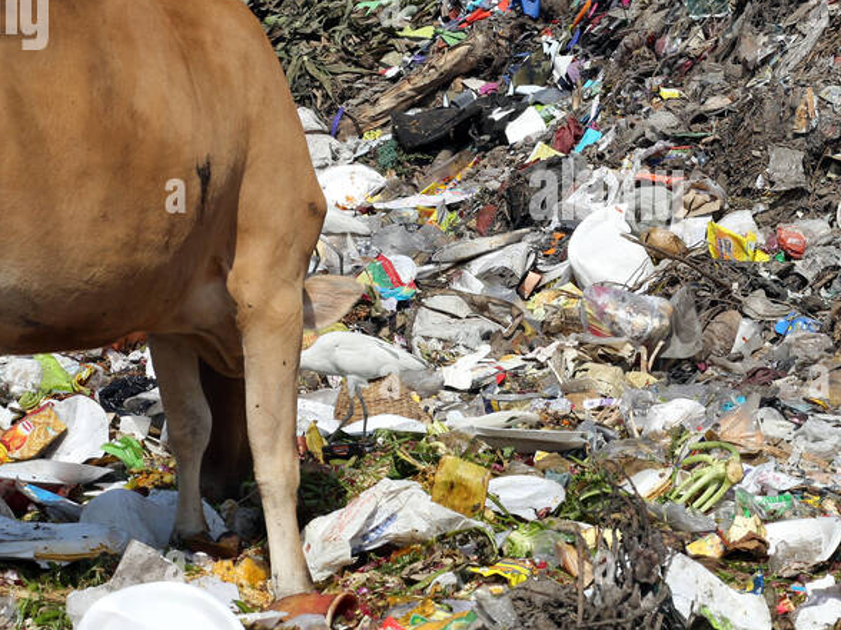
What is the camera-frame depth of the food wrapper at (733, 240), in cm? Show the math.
Edges: (705, 238), (770, 257)
True span across the view ≈ 34.8 cm
Span in pixels = √((770 - 705)² + (257 - 238)²) = 68 px
Focal length ≈ 1550 px
Distance = focal length × true span / span in pixels = 1550 × 34.8 / 68 = 793.2 cm
